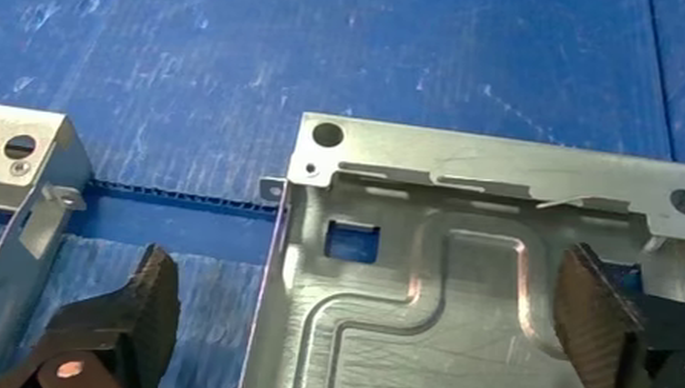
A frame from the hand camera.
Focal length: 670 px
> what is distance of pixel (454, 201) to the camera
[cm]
Around 15.1 cm.
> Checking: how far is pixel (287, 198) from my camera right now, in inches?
Around 5.6 in.
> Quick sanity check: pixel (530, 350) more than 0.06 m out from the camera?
Yes.
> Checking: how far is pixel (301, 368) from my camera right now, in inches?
Around 5.0 in.
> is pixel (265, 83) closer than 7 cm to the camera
No.
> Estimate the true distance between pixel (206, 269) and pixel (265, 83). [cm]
Around 5.6 cm.
